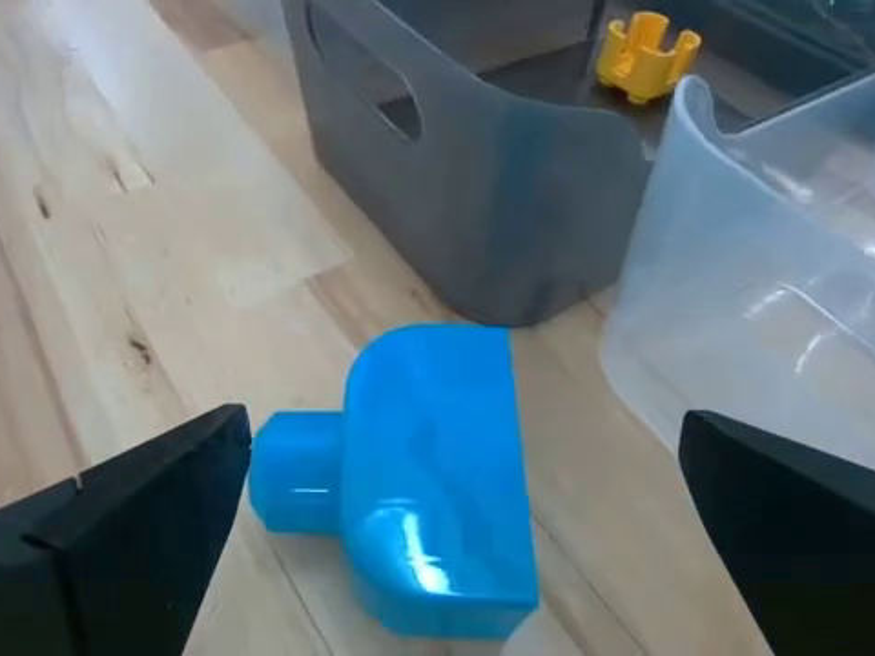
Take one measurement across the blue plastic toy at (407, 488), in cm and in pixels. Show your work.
Real size ≈ 5.7 cm
Endpoints: (253, 507), (523, 474)
Size in pixels = √((523 − 253)² + (507 − 474)²) = 272 px
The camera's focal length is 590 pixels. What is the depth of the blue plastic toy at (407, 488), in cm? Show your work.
Depth = focal length × real size / size in pixels = 590 × 5.7 / 272 = 12.4 cm
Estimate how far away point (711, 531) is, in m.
0.098
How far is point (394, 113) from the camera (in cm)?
17.0
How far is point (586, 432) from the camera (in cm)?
16.4
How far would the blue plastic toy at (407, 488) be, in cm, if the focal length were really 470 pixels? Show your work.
Depth = focal length × real size / size in pixels = 470 × 5.7 / 272 = 9.8 cm
